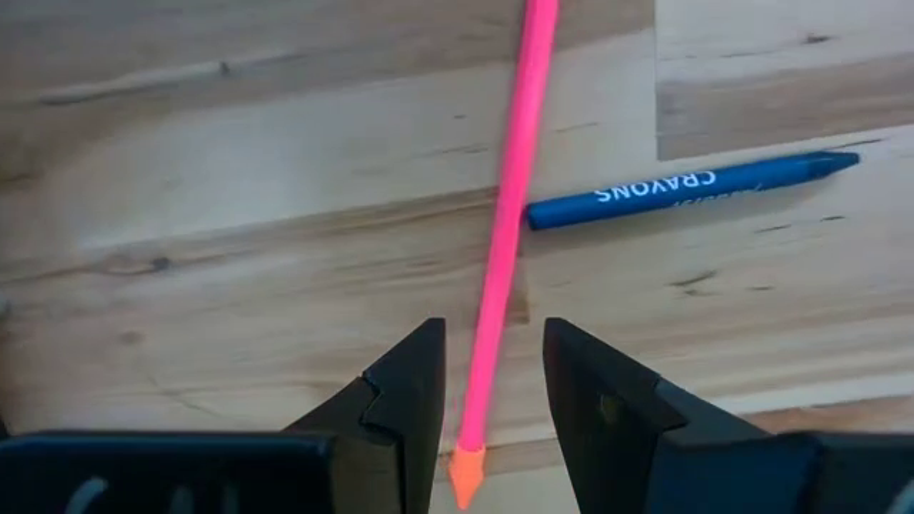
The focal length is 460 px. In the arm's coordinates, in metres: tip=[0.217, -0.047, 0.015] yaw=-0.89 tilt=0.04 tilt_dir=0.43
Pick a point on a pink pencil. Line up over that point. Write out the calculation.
Pink pencil: at (496, 306)
Going straight down, the gripper lands at: (494, 296)
Error right in the image ≈ 0.001 m
Error up in the image ≈ -0.003 m
Image right, in the arm's axes = (cos(yaw), sin(yaw)) = (cos(-0.89), sin(-0.89)) = (0.629, -0.777)
Image up, in the arm's axes = (-sin(yaw), cos(yaw)) = (0.777, 0.629)
Move = error right × image right + error up × image up = 0.001 × (0.629, -0.777) + (-0.003) × (0.777, 0.629) = (-0.002, -0.003) m
New position = tip + move = (0.217, -0.047) + (-0.002, -0.003) = (0.215, -0.050) m
Distance to move = √((-0.002)² + (-0.003)²) = 0.004 m
Already lined up (within 0.02 m)? 0.004 < 0.02, so yes
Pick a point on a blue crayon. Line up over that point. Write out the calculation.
Blue crayon: at (693, 187)
Going straight down, the gripper lands at: (494, 296)
Error right in the image ≈ 0.053 m
Error up in the image ≈ 0.032 m
Image right, in the arm's axes = (cos(yaw), sin(yaw)) = (cos(-0.89), sin(-0.89)) = (0.629, -0.777)
Image up, in the arm's axes = (-sin(yaw), cos(yaw)) = (0.777, 0.629)
Move = error right × image right + error up × image up = 0.053 × (0.629, -0.777) + 0.032 × (0.777, 0.629) = (0.058, -0.021) m
New position = tip + move = (0.217, -0.047) + (0.058, -0.021) = (0.275, -0.068) m
Distance to move = √(0.058² + (-0.021)²) = 0.062 m
Already lined up (within 0.02 m)? 0.062 ≥ 0.02, so no
